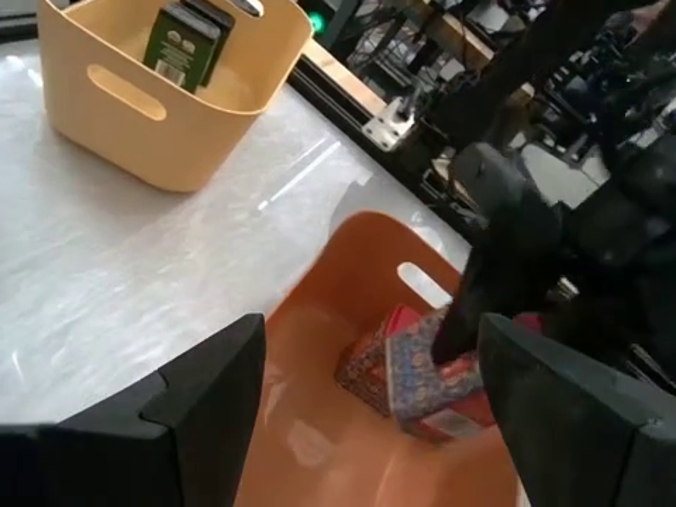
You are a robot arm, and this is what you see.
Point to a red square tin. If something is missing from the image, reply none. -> 410,375
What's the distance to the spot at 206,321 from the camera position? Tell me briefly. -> Looks like 36.6 cm.
